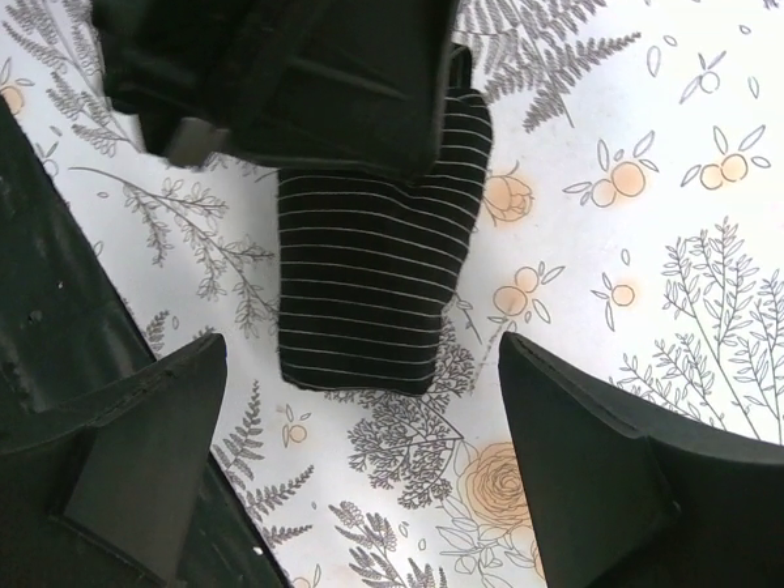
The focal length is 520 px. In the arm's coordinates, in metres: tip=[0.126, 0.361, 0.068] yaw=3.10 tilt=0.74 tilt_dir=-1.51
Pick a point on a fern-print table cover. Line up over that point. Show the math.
Fern-print table cover: at (629, 238)
Where the gripper would land: (361, 346)
Error right in the picture ≈ 0.094 m
Error up in the picture ≈ 0.029 m
Picture right, in the arm's axes = (cos(yaw), sin(yaw)) = (cos(3.10), sin(3.10)) = (-0.999, 0.042)
Picture up, in the arm's axes = (-sin(yaw), cos(yaw)) = (-0.042, -0.999)
Move = error right × picture right + error up × picture up = 0.094 × (-0.999, 0.042) + 0.029 × (-0.042, -0.999) = (-0.095, -0.025) m
Target = tip + move = (0.126, 0.361) + (-0.095, -0.025) = (0.031, 0.336) m
Distance to move = √((-0.095)² + (-0.025)²) = 0.098 m
Lined up to begin with (within 0.02 m)? 0.098 ≥ 0.02, so no
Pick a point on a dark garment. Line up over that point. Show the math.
Dark garment: at (373, 245)
Where the gripper would land: (361, 346)
Error right in the picture ≈ 0.003 m
Error up in the picture ≈ 0.029 m
Picture right, in the arm's axes = (cos(yaw), sin(yaw)) = (cos(3.10), sin(3.10)) = (-0.999, 0.042)
Picture up, in the arm's axes = (-sin(yaw), cos(yaw)) = (-0.042, -0.999)
Move = error right × picture right + error up × picture up = 0.003 × (-0.999, 0.042) + 0.029 × (-0.042, -0.999) = (-0.004, -0.029) m
Target = tip + move = (0.126, 0.361) + (-0.004, -0.029) = (0.122, 0.332) m
Distance to move = √((-0.004)² + (-0.029)²) = 0.029 m
Lined up to begin with (within 0.02 m)? 0.029 ≥ 0.02, so no
